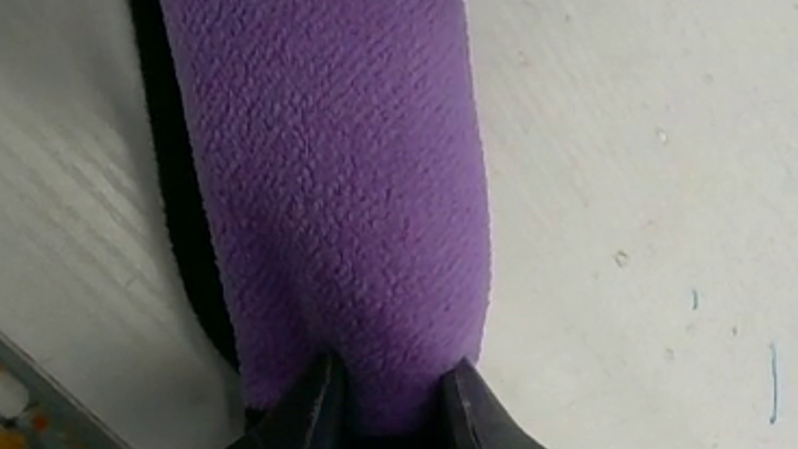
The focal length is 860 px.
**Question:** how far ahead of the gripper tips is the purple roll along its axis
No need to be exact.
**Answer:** 0.03 m.

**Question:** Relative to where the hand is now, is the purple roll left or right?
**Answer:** Left.

